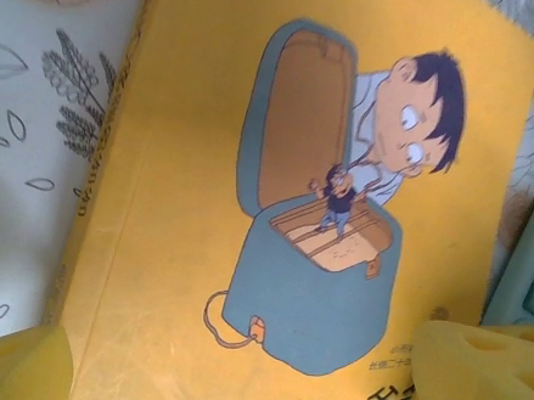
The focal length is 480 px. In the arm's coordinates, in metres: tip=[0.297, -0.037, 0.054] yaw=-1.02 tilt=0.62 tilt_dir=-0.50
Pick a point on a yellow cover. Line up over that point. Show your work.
Yellow cover: pixel (305, 49)
Spot straight below the gripper: (184, 296)
Gap right in the image ≈ 0.038 m
Gap up in the image ≈ 0.061 m
Image right, in the arm's axes = (cos(yaw), sin(yaw)) = (cos(-1.02), sin(-1.02)) = (0.523, -0.852)
Image up, in the arm's axes = (-sin(yaw), cos(yaw)) = (0.852, 0.523)
Move = gap right * image right + gap up * image up = 0.038 * (0.523, -0.852) + 0.061 * (0.852, 0.523) = (0.072, 0.000) m
New position = tip + move = (0.297, -0.037) + (0.072, 0.000) = (0.369, -0.037) m
Distance to move = sqrt(0.072^2 + 0.000^2) = 0.072 m
Lined up already (within 0.02 m)? 0.072 >= 0.02, so no
